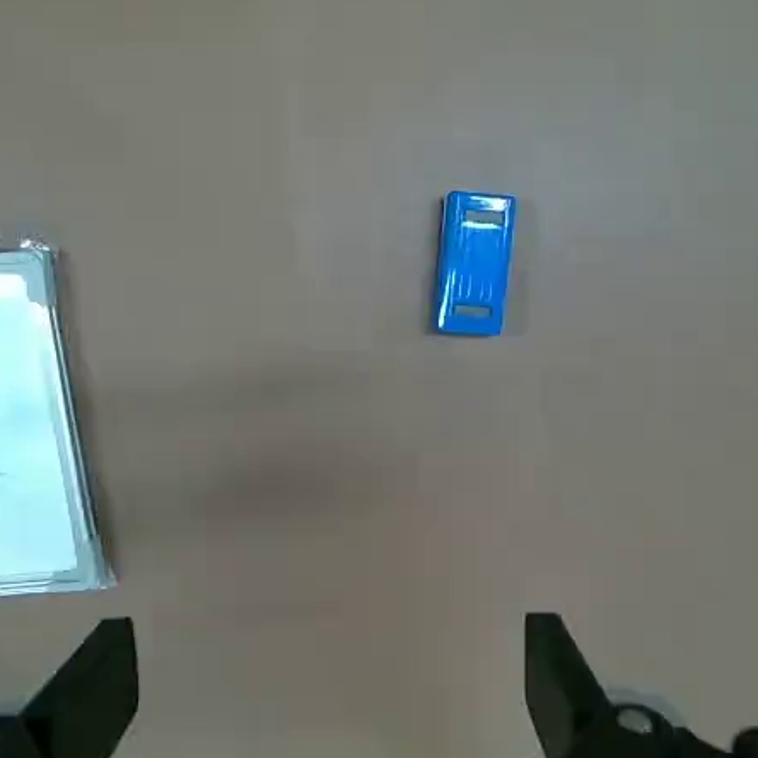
What's the biggest dimension of the blue eraser? Tell me briefly.
10.7 centimetres.
For a 2.5 centimetres opening, is the blue eraser narrow enough? (Y/N)
N
